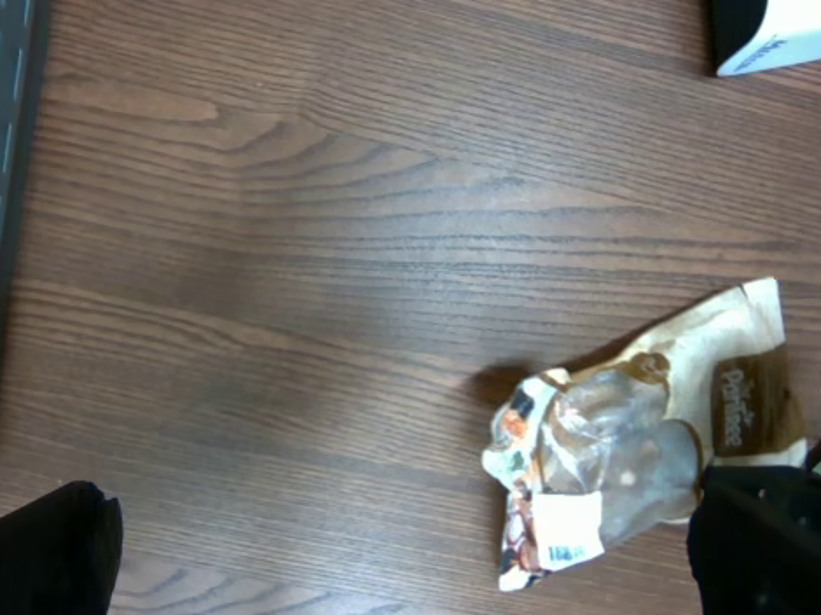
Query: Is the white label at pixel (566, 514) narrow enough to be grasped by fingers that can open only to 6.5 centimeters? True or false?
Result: true
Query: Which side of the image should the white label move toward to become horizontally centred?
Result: left
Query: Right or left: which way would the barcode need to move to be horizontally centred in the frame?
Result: left
